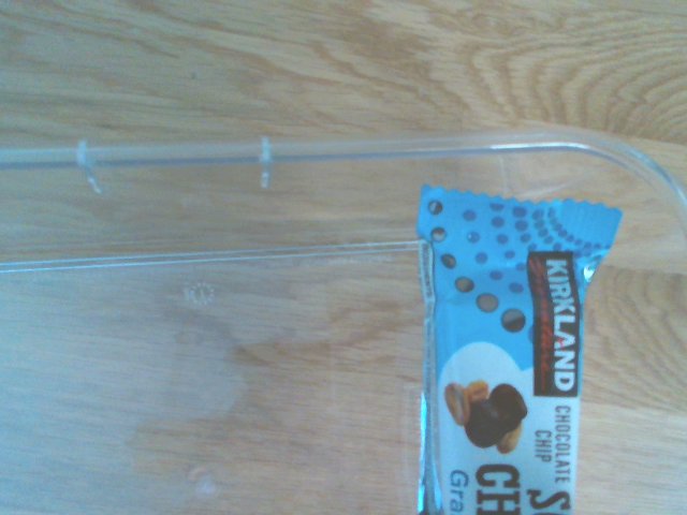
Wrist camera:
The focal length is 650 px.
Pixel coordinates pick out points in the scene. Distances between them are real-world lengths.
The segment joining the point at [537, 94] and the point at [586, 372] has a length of 10.4 cm.
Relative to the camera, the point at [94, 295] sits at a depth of 21.0 cm.
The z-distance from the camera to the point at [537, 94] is 24.4 cm.
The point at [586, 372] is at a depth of 23.6 cm.
